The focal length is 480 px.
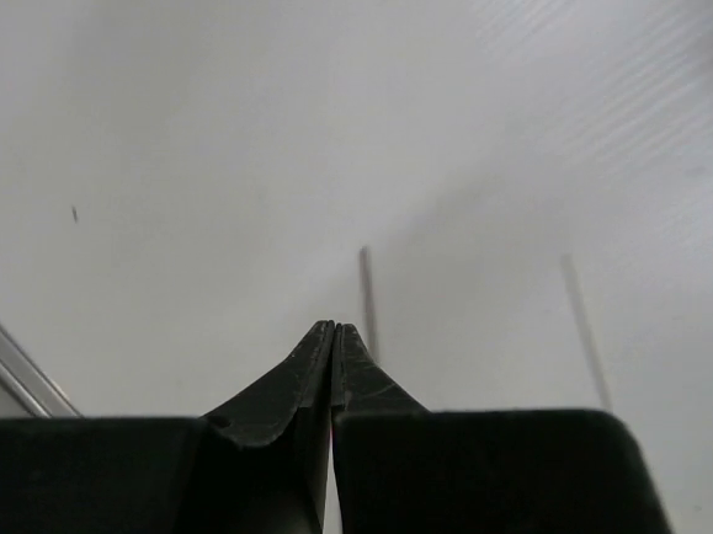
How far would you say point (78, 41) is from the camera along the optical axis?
0.268 metres

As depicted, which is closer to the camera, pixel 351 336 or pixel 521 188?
pixel 351 336

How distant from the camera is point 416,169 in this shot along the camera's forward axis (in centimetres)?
23.9

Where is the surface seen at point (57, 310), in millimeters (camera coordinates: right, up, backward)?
(-217, -32, -343)

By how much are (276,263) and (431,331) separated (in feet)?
0.315

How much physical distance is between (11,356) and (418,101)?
39.2 centimetres

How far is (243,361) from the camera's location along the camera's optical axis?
1.012ft

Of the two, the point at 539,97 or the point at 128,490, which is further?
the point at 539,97

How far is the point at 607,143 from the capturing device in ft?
0.695

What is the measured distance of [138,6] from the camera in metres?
0.251

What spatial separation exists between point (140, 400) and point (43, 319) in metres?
0.094

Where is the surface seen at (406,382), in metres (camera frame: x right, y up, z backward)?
(0.029, -0.067, -0.279)

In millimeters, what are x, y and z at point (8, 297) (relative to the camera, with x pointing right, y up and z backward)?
(-261, -23, -354)

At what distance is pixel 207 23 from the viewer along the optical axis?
0.244 meters

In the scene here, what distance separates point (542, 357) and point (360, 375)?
184mm

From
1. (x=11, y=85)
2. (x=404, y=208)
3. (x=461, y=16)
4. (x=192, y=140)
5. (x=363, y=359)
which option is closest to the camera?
(x=363, y=359)

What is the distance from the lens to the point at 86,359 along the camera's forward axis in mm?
351

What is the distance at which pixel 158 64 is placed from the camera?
0.259 m

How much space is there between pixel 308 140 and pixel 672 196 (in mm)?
171

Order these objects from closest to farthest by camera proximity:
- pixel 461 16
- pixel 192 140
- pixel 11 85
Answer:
pixel 461 16
pixel 192 140
pixel 11 85

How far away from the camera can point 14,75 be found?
0.287m

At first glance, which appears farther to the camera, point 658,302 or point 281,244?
point 281,244

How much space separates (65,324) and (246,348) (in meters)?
0.149
